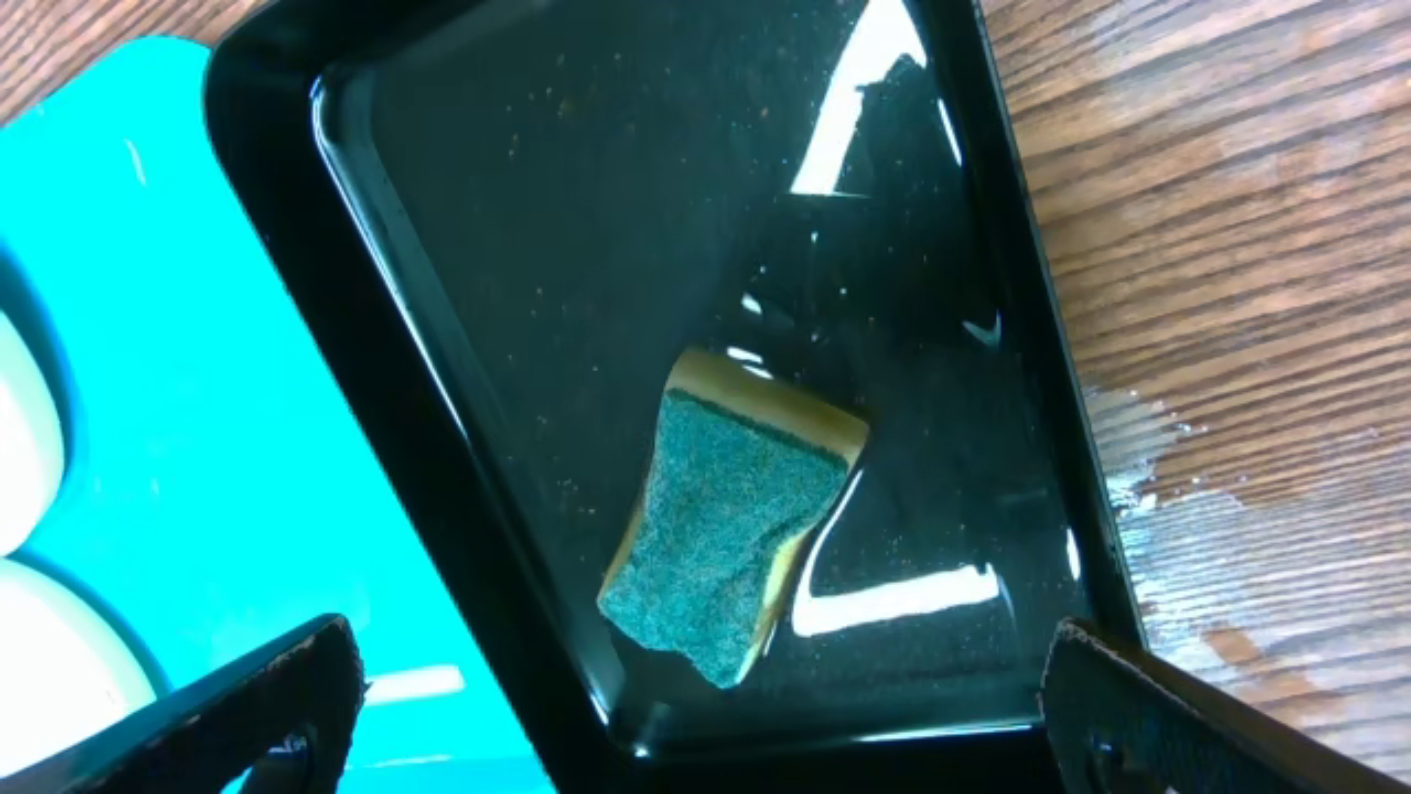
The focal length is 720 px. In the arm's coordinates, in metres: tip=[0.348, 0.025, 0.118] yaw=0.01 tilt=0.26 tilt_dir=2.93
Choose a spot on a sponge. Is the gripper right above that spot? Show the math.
Sponge: at (728, 530)
Going straight down, the gripper lands at: (810, 364)
Offset right in the image ≈ -0.017 m
Offset up in the image ≈ -0.042 m
Image right, in the arm's axes = (cos(yaw), sin(yaw)) = (cos(0.01), sin(0.01)) = (1.000, 0.010)
Image up, in the arm's axes = (-sin(yaw), cos(yaw)) = (-0.010, 1.000)
Move = offset right × image right + offset up × image up = -0.017 × (1.000, 0.010) + (-0.042) × (-0.010, 1.000) = (-0.017, -0.042) m
Target = tip + move = (0.348, 0.025) + (-0.017, -0.042) = (0.331, -0.017) m
Length of the move = √((-0.017)² + (-0.042)²) = 0.045 m
Lined up (within 0.02 m)? 0.045 ≥ 0.02, so no
